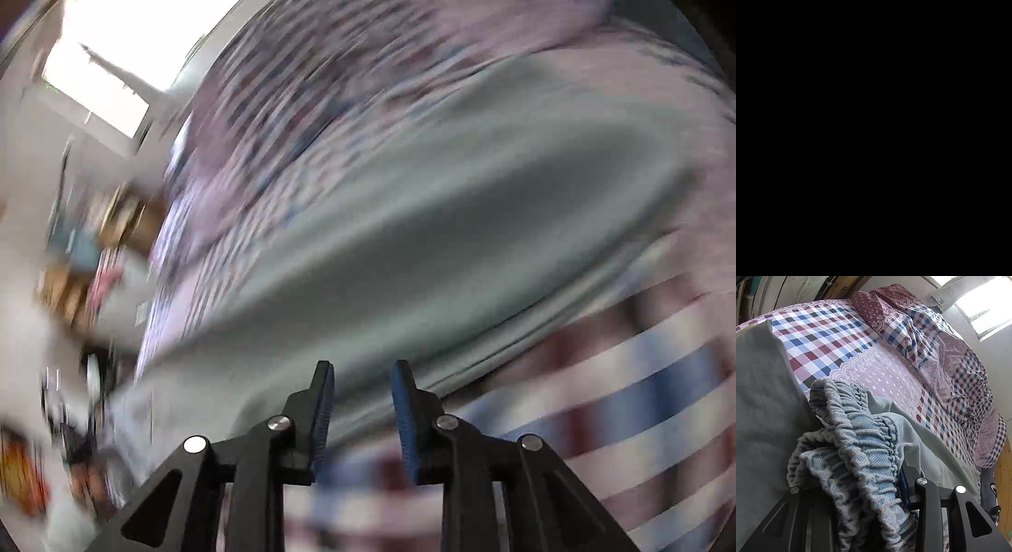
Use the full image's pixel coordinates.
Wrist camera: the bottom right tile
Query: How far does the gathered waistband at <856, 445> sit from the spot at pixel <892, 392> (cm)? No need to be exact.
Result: 29 centimeters
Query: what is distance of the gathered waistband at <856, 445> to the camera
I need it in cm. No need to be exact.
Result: 7 centimeters
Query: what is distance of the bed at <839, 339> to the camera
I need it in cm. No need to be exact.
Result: 30 centimeters
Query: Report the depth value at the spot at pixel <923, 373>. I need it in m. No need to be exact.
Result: 0.48 meters
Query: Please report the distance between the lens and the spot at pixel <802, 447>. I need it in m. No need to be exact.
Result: 0.08 meters
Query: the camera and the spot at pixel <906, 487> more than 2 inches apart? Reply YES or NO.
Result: YES
